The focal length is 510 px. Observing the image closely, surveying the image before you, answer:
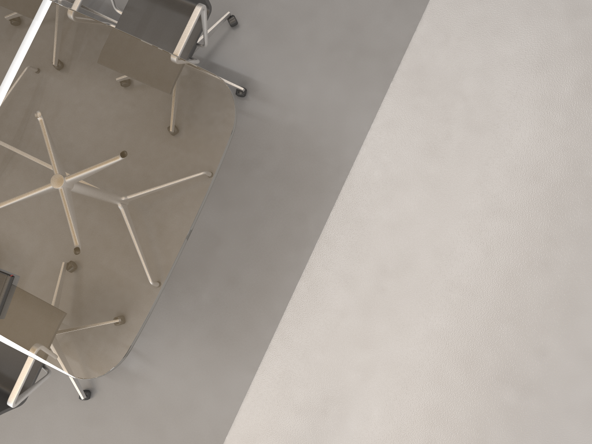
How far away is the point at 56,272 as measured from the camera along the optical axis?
6.74 feet

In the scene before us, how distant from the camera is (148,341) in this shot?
8.90 feet

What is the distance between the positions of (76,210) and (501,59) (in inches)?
84.5

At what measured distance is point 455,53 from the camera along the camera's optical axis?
8.66 ft

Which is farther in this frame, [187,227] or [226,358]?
[226,358]

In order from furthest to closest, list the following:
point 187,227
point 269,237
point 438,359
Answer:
point 269,237 > point 438,359 > point 187,227

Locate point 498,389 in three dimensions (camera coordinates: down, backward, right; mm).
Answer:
(797, -2434, 962)

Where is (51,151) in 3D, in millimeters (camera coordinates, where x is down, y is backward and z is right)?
(-290, -2116, -1011)

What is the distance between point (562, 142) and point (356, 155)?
1003mm

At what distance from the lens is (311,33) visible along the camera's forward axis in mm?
2764

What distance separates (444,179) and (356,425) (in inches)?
50.9

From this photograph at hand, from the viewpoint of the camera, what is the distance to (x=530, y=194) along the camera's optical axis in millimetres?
2509

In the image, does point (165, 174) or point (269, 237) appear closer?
point (165, 174)

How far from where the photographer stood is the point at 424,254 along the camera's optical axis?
2554 mm

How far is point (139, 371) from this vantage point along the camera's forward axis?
8.87 feet

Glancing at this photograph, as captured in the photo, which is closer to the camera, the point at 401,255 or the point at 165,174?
the point at 165,174

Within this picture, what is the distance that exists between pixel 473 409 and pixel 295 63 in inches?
77.4

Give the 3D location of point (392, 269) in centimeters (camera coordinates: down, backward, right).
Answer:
(24, -257, 48)

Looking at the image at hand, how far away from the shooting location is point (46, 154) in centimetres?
212

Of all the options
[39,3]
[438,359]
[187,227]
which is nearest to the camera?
[187,227]

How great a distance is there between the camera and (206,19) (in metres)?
2.26

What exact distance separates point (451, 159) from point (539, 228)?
533mm

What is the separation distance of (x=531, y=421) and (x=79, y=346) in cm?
203
